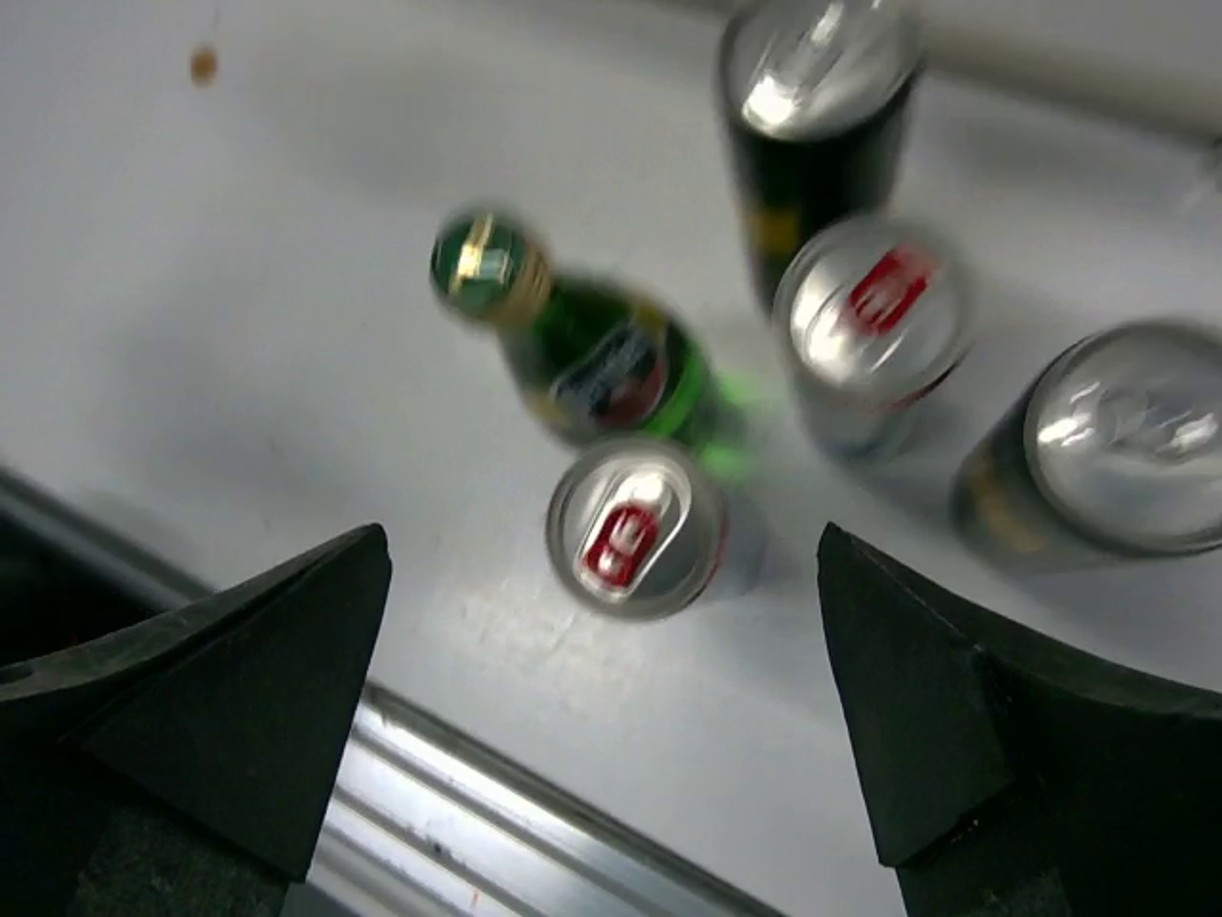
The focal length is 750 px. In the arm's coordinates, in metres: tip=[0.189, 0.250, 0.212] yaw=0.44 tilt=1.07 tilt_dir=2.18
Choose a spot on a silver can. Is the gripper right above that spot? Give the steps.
Silver can: at (646, 539)
Where the gripper would land: (677, 557)
Gap right in the image ≈ -0.008 m
Gap up in the image ≈ 0.005 m
Image right, in the arm's axes = (cos(yaw), sin(yaw)) = (cos(0.44), sin(0.44)) = (0.905, 0.426)
Image up, in the arm's axes = (-sin(yaw), cos(yaw)) = (-0.426, 0.905)
Move = gap right * image right + gap up * image up = -0.008 * (0.905, 0.426) + 0.005 * (-0.426, 0.905) = (-0.009, 0.001) m
Goal = tip + move = (0.189, 0.250) + (-0.009, 0.001) = (0.180, 0.251) m
Length of the move = sqrt((-0.009)^2 + 0.001^2) = 0.009 m
Lined up (within 0.02 m)? 0.009 < 0.02, so yes
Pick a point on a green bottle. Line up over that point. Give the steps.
Green bottle: at (604, 363)
Where the gripper would land: (677, 557)
Gap right in the image ≈ -0.022 m
Gap up in the image ≈ 0.057 m
Image right, in the arm's axes = (cos(yaw), sin(yaw)) = (cos(0.44), sin(0.44)) = (0.905, 0.426)
Image up, in the arm's axes = (-sin(yaw), cos(yaw)) = (-0.426, 0.905)
Move = gap right * image right + gap up * image up = -0.022 * (0.905, 0.426) + 0.057 * (-0.426, 0.905) = (-0.044, 0.042) m
Goal = tip + move = (0.189, 0.250) + (-0.044, 0.042) = (0.145, 0.292) m
Length of the move = sqrt((-0.044)^2 + 0.042^2) = 0.061 m
Lined up before moving (within 0.02 m)? 0.061 >= 0.02, so no
